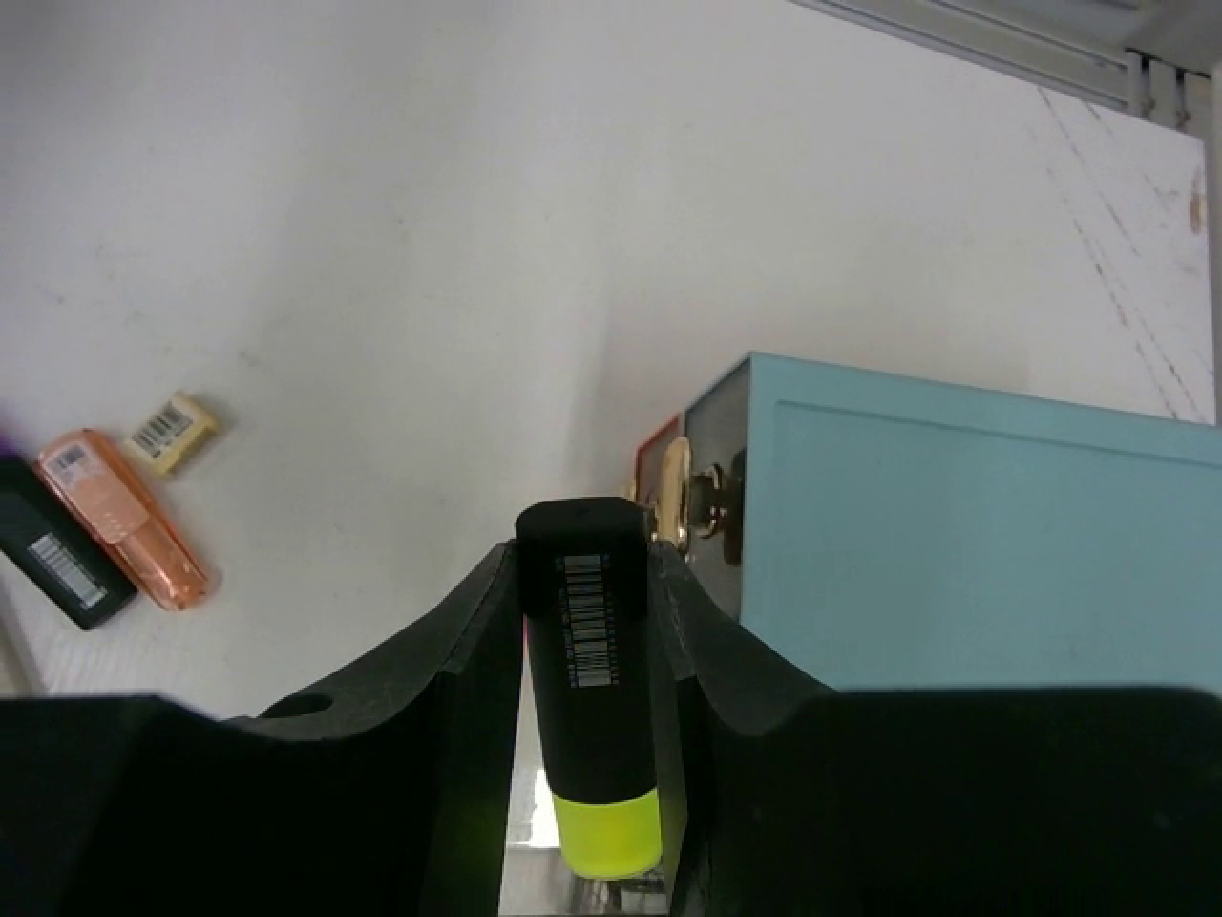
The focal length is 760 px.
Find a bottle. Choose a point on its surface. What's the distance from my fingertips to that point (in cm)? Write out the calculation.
Where the fingertips would meet: at (588, 561), depth ≈ 14.9 cm
Bottle: at (83, 467), depth ≈ 29.8 cm
Ahead = object depth - fingertip depth = 29.8 - 14.9 = 14.9 cm
Right of the fingertips ≈ -20.7 cm
Down from the fingertips ≈ -1.8 cm
Total distance = √(ahead² + right² + down²) = √(14.9² + (-20.7)² + (-1.8)²) = 25.6 cm
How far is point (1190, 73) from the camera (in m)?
0.522
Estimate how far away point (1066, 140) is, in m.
0.467
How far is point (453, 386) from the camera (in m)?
0.351
